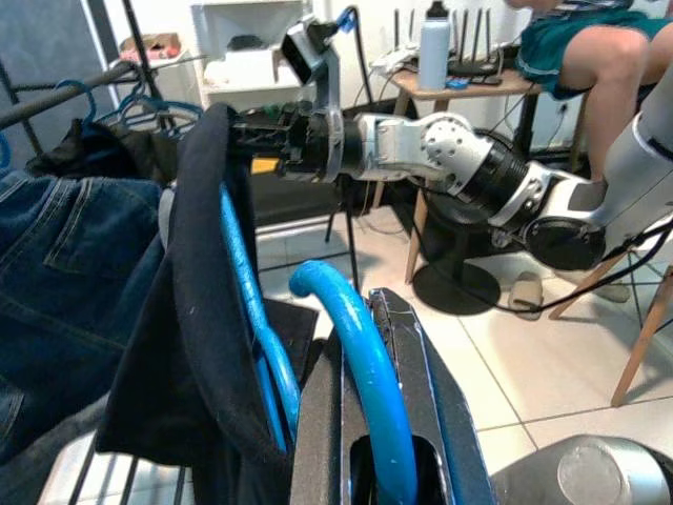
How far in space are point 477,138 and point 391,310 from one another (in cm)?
36.0

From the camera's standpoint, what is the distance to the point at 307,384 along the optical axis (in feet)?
0.25

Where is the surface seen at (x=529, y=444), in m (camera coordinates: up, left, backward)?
(-0.468, -0.453, -1.020)

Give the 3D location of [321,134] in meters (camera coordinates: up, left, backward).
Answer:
(0.107, 0.018, -0.396)

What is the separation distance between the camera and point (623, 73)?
3.519 feet

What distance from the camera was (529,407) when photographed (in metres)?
1.10

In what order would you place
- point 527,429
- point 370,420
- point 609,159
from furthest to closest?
point 527,429, point 609,159, point 370,420

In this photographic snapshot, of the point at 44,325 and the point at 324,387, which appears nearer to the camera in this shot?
the point at 324,387

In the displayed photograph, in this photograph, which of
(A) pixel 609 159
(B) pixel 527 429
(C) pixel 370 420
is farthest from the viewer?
(B) pixel 527 429

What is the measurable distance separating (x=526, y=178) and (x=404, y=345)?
0.37m

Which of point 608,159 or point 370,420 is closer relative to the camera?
point 370,420

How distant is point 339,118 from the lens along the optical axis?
406 millimetres

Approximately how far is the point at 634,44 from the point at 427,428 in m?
1.33

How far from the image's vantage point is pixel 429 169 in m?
0.42

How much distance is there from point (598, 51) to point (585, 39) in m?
0.06

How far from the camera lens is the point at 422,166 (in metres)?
0.41

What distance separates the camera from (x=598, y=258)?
0.39 meters

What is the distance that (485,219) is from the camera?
1.413 feet

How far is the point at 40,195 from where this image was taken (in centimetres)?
41.9

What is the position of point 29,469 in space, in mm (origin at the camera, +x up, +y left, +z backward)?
(-220, 311, -427)

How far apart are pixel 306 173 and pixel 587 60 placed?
42.66 inches

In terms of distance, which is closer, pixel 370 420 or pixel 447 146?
pixel 370 420

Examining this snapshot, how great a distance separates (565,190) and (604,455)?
0.23 m
